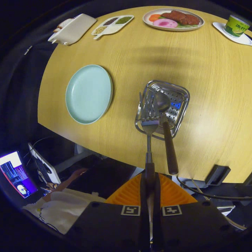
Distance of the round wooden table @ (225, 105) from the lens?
19.8 centimeters.

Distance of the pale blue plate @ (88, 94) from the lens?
35.3 centimeters.

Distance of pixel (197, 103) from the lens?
23.0 centimeters.

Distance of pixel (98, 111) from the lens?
34.5 centimeters.

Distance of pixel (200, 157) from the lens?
24.4 centimeters.

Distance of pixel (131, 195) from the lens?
8.4 centimeters.

